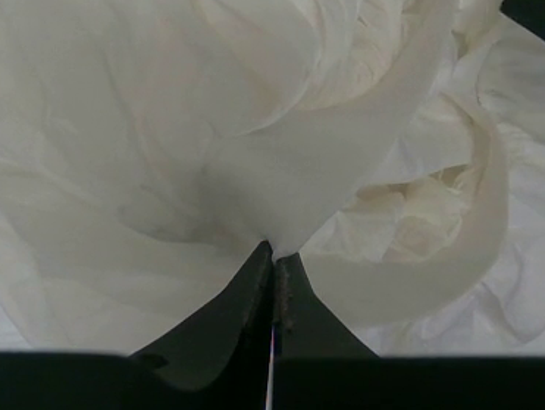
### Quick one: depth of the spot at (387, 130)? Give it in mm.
301 millimeters

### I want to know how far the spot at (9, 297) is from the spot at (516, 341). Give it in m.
0.321 meters

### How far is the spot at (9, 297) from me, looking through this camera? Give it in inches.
10.8 inches

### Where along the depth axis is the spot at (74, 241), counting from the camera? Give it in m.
0.272 meters

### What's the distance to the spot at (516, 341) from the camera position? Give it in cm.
39.6 centimeters

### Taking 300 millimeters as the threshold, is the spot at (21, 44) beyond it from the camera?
no

